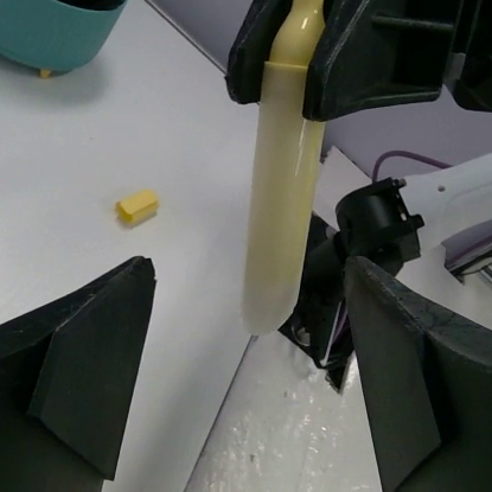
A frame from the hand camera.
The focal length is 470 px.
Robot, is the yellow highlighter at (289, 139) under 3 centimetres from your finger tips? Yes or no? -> No.
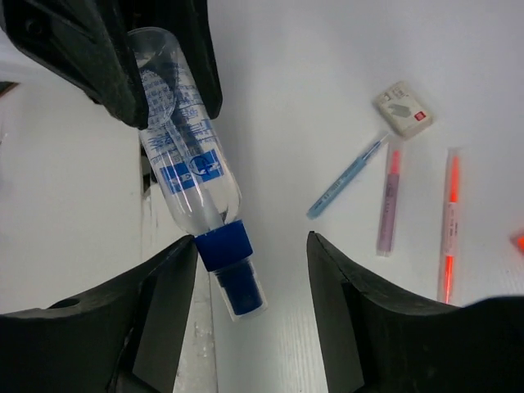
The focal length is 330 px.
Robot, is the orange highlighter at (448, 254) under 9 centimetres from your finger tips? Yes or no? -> No.
